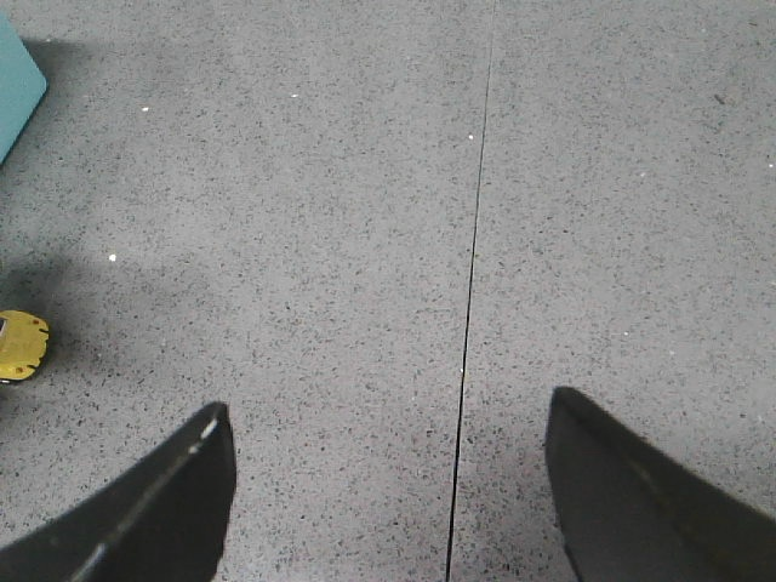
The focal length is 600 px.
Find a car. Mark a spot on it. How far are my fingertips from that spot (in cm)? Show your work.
Where the fingertips would meet: at (399, 441), depth ≈ 11.7 cm
Car: at (22, 330), depth ≈ 38.2 cm
Ahead = object depth - fingertip depth = 38.2 - 11.7 = 26.5 cm
Right of the fingertips ≈ -23.3 cm
Down from the fingertips ≈ 0.2 cm
Distance = √(ahead² + right² + down²) = √(26.5² + (-23.3)² + 0.2²) = 35.3 cm
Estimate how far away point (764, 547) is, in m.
0.064
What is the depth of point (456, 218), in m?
0.416
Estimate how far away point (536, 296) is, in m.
0.383
